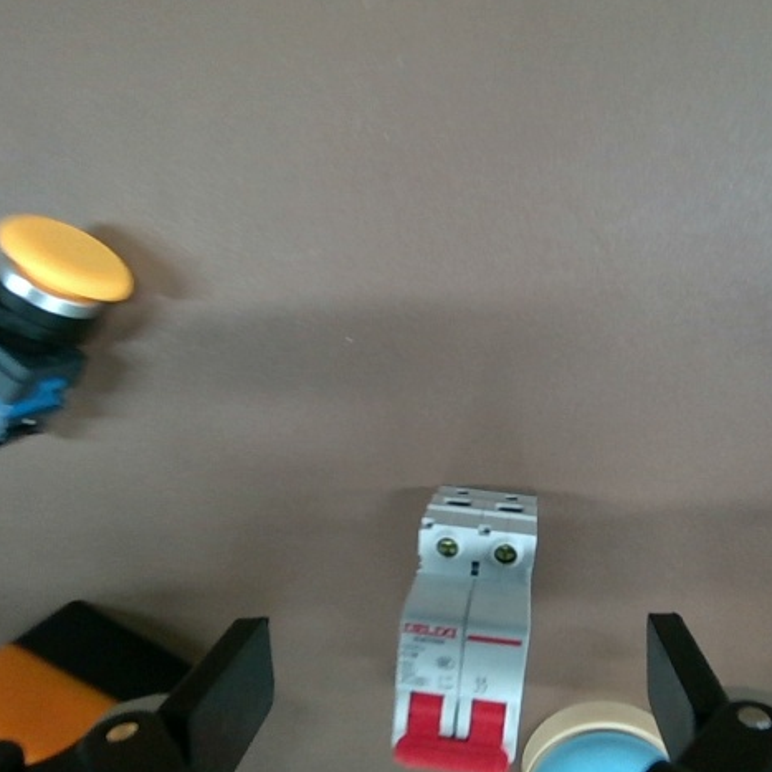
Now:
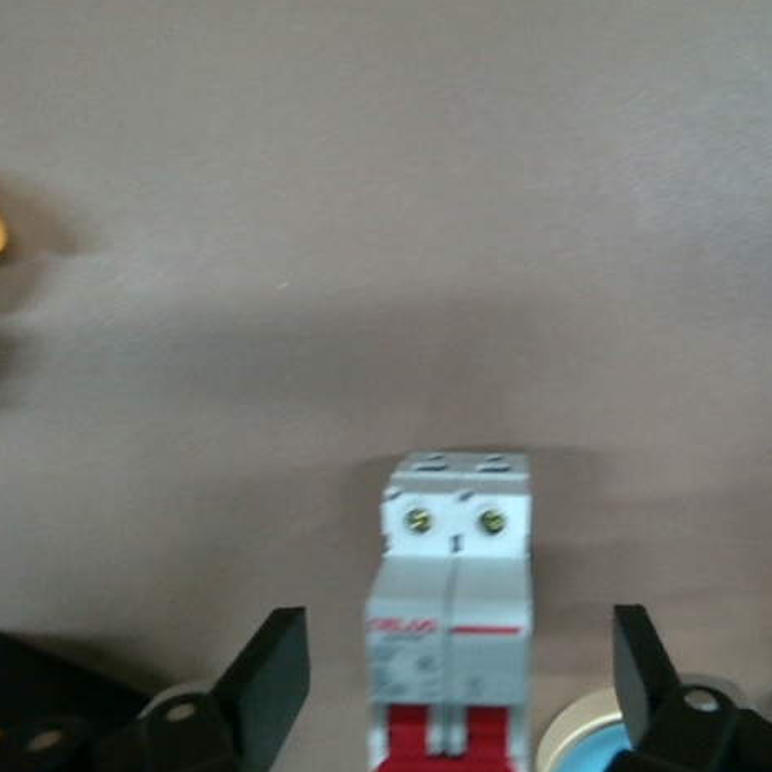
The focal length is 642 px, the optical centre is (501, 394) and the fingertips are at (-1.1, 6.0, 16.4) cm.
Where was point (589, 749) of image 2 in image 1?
[571, 750]
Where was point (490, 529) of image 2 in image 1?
[503, 559]
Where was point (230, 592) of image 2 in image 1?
[277, 588]
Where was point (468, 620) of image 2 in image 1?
[480, 630]
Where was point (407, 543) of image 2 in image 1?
[436, 563]
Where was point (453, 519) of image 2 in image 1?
[474, 548]
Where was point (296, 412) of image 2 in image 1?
[351, 443]
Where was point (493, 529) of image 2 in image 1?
[506, 560]
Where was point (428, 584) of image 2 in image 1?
[451, 598]
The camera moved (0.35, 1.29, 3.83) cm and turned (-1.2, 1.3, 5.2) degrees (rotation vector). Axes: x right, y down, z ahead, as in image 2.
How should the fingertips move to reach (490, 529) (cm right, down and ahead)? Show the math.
In image 1: (503, 559)
Lens distortion: small
Without the rotation = (503, 559) rotated by (1.2, -1.3, -5.2) degrees = (503, 545)
Shift in y = 545 − 529 = 16 px
Pixels from centre = 545 − 394 = 151 px
Depth = (focal length × move down − pixels from centre × move ahead) / shift = (642 × 1.29 − 151 × 3.83) / 16 = (828.18 − 578.33) / 16 = 249.85 / 16 = 15.6 cm
Right of the camera = (x − centre x) × depth / focal length = (490 − 501) × 15.6 / 642 = -0.3 cm
Down from the camera = (y − centre y) × depth / focal length = (529 − 394) × 15.6 / 642 = 3.3 cm
From the fingertips = (right, down, depth) − fingertips = (-0.3, 3.3, 15.6) − (-1.1, 6.0, 16.4) = (0.8, -2.7, -0.8) cm
Would the fingertips close on that exact spot? no
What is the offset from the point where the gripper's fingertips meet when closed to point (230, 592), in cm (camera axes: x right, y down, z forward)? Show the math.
In image 1: (277, 588)
Lens distortion: small
Without the rotation = (277, 588) rotated by (1.2, -1.3, -5.2) degrees = (280, 595)
Shift in x = 280 − 230 = 50 px
Pixels from centre = 280 − 501 = -221 px
Depth = (focal length × move right − pixels from centre × move ahead) / shift = (642 × 0.35 − (-221) × 3.83) / 50 = (224.7 − (-846.43)) / 50 = 1071.13 / 50 = 21.4 cm
Right of the camera = (x − centre x) × depth / focal length = (230 − 501) × 21.4 / 642 = -9.0 cm
Down from the camera = (y − centre y) × depth / focal length = (592 − 394) × 21.4 / 642 = 6.6 cm
From the fingertips = (right, down, depth) − fingertips = (-9.0, 6.6, 21.4) − (-1.1, 6.0, 16.4) = (-7.9, 0.6, 5.0) cm
Would the fingertips close on that exact spot? no
